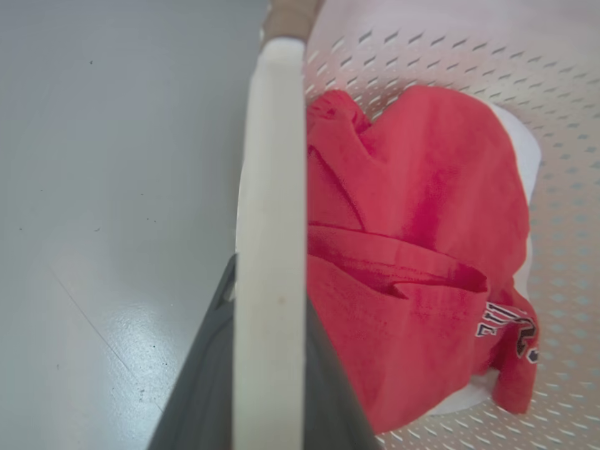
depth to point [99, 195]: 20.0 cm
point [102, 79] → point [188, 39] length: 7.0 cm
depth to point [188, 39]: 21.2 cm
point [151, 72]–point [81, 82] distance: 5.0 cm
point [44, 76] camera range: 18.6 cm
